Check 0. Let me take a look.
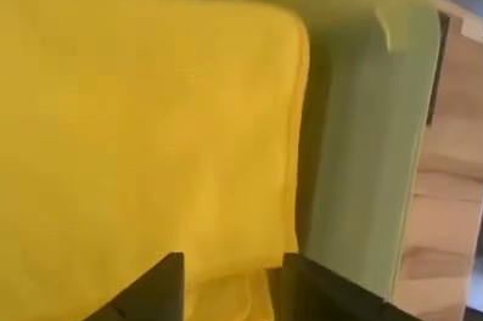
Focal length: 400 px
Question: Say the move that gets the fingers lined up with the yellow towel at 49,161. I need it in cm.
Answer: left by 6.4; up by 1.9

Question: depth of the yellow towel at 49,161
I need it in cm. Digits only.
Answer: 14.3

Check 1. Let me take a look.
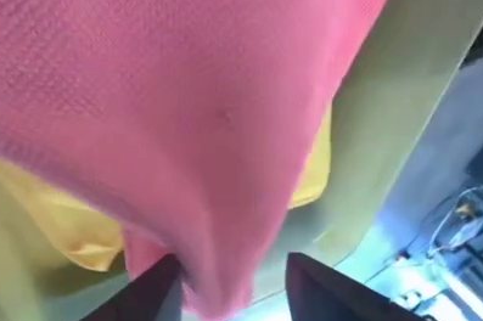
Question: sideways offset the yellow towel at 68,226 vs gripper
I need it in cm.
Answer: left by 7.3

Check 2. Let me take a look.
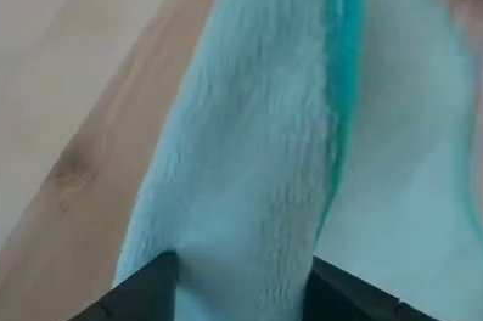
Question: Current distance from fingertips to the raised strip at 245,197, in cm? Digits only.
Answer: 2.1

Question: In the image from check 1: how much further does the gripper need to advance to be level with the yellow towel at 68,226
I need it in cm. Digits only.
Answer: 7.6

